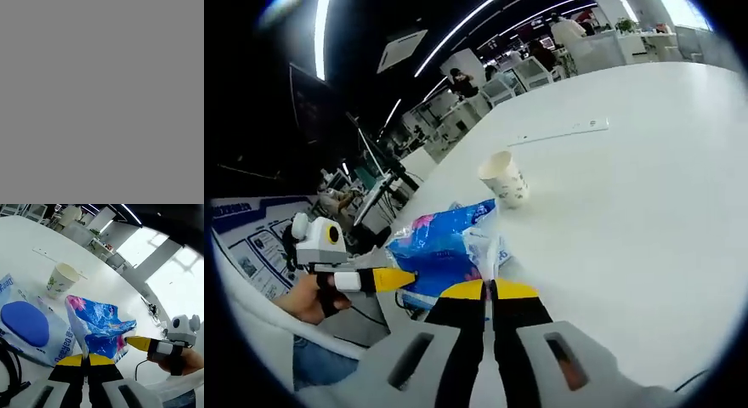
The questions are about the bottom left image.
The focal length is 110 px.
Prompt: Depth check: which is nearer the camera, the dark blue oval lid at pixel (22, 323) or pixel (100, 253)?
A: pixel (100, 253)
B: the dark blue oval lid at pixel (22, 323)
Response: B

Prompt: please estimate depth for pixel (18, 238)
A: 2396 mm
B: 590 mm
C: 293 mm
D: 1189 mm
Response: C

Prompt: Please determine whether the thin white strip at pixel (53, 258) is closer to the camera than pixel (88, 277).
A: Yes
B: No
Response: A

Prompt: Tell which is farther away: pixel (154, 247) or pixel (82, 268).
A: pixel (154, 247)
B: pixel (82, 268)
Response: A

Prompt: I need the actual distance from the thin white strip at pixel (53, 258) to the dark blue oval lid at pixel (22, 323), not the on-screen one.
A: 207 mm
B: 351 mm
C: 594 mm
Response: B

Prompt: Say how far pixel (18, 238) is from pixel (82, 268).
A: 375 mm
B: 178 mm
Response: A

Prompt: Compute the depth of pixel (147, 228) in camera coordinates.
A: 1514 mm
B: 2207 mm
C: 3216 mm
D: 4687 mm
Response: C

